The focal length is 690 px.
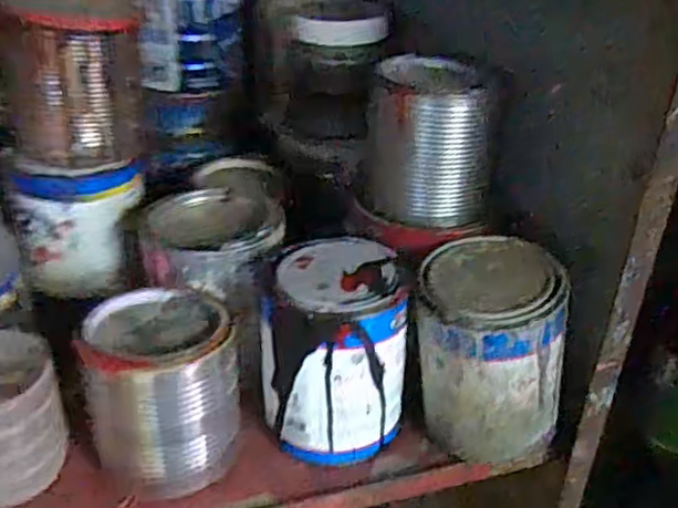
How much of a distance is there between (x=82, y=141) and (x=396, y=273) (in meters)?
0.266

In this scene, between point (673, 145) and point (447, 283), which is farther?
point (447, 283)

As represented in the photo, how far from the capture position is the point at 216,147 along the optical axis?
0.744 metres

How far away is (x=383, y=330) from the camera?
46.1cm

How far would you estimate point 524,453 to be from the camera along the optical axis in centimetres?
49.5

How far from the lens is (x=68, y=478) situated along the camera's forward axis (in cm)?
50.3

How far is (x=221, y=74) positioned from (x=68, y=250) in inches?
9.89

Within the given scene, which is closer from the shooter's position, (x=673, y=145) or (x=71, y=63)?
(x=673, y=145)

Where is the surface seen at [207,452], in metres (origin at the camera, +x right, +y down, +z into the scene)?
(-0.091, 0.137, 0.483)

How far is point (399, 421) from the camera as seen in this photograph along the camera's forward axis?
0.520 metres

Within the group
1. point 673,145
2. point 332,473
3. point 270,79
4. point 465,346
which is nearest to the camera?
point 673,145

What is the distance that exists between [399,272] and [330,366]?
0.082 m

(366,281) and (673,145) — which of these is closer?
(673,145)

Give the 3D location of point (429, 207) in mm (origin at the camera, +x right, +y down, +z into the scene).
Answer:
(69, -35, 523)

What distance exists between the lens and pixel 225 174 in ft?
2.230

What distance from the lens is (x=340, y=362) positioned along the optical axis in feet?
1.507

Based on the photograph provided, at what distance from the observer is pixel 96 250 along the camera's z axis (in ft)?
1.943

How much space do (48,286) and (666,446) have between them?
1091mm

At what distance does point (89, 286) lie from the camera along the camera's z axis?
59.6 cm

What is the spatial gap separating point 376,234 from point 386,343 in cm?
9.6

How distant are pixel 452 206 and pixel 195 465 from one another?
10.30 inches

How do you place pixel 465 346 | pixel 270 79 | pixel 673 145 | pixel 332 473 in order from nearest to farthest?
pixel 673 145
pixel 465 346
pixel 332 473
pixel 270 79

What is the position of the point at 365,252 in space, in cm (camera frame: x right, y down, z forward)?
(2.0, -0.1, 50.3)
